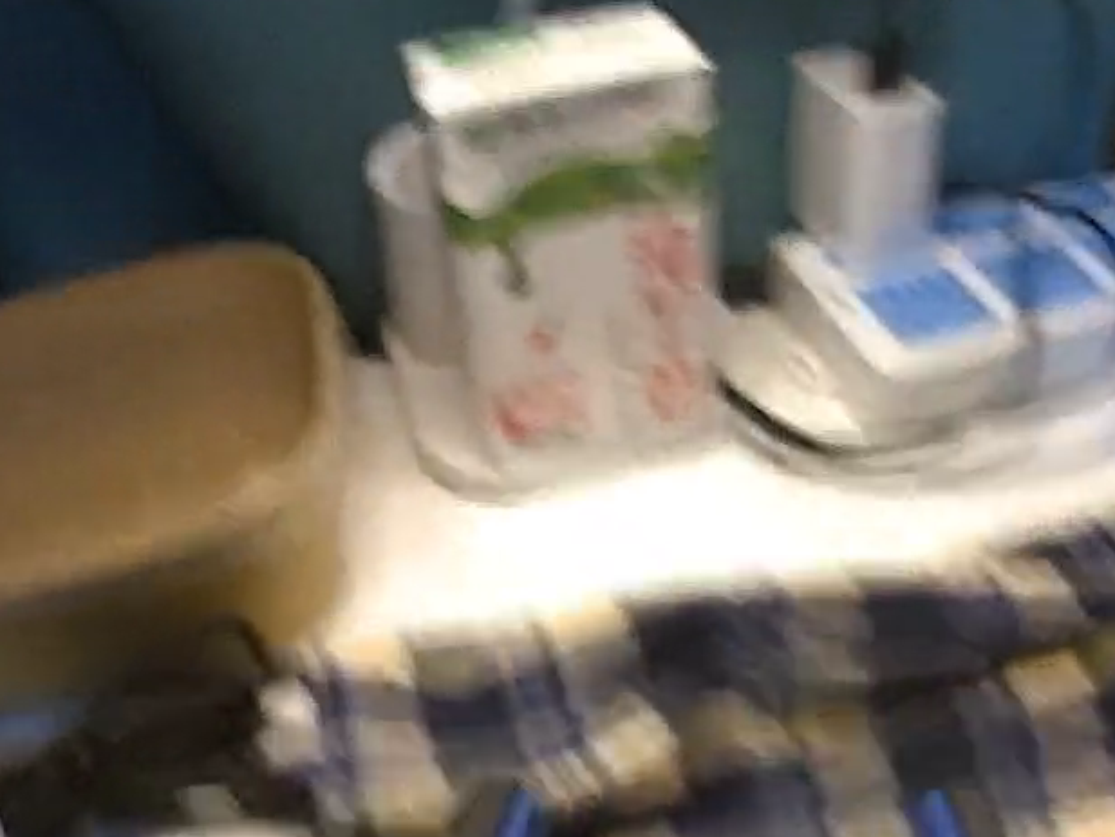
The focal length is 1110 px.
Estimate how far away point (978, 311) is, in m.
0.319
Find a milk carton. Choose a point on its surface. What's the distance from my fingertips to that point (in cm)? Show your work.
Where the fingertips would meet: pixel (717, 832), depth: about 13.1 cm
Milk carton: pixel (564, 127), depth: about 23.6 cm
Ahead = object depth - fingertip depth = 23.6 - 13.1 = 10.5 cm
Right of the fingertips: about -3.4 cm
Down from the fingertips: about -12.8 cm
Distance = sqrt(ahead^2 + right^2 + down^2) = sqrt(10.5^2 + (-3.4)^2 + (-12.8)^2) = 16.9 cm
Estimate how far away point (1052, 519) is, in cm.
29.6
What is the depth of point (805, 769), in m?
0.231
